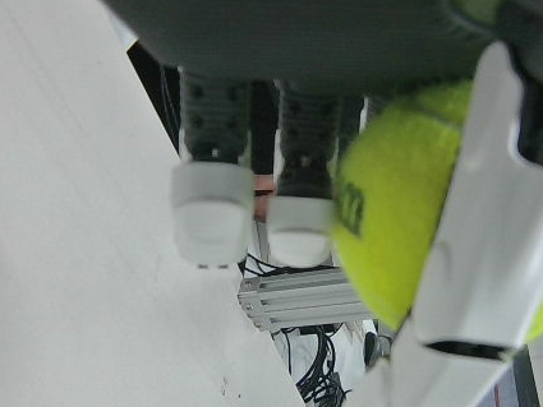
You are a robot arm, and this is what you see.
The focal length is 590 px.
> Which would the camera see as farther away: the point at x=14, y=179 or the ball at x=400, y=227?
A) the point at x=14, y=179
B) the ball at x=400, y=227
A) the point at x=14, y=179
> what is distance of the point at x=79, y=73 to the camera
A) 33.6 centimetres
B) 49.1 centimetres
B) 49.1 centimetres
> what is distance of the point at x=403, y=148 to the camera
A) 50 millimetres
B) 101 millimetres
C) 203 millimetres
B) 101 millimetres
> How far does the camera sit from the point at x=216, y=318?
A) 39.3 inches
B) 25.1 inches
B) 25.1 inches
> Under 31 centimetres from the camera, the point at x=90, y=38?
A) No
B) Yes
A) No
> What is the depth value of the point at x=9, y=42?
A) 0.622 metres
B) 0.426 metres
B) 0.426 metres
